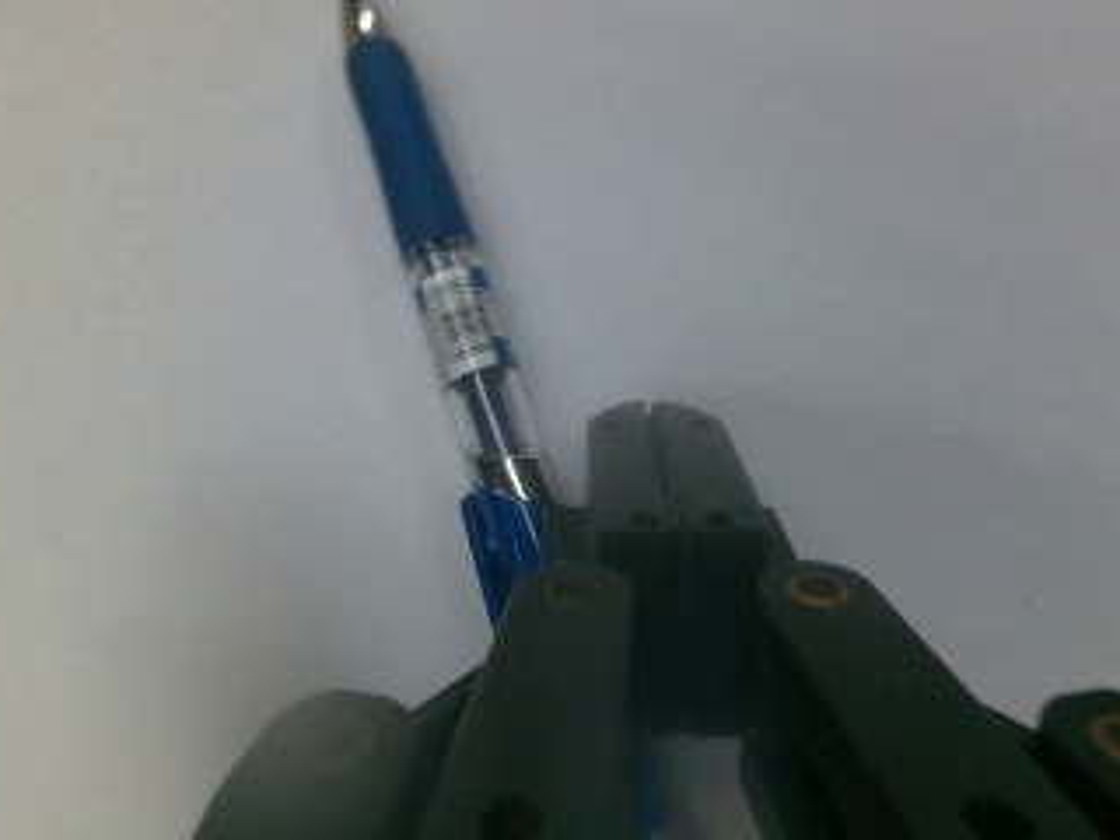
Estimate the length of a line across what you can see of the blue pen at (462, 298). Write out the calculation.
Physical span: about 1.1 cm
Opposite edges: (420, 310), (491, 291)
Span in pixels = sqrt((491 - 420)^2 + (310 - 291)^2) = 73 px
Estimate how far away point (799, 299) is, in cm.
11.6
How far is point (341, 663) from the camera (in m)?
0.114
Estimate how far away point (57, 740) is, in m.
0.118
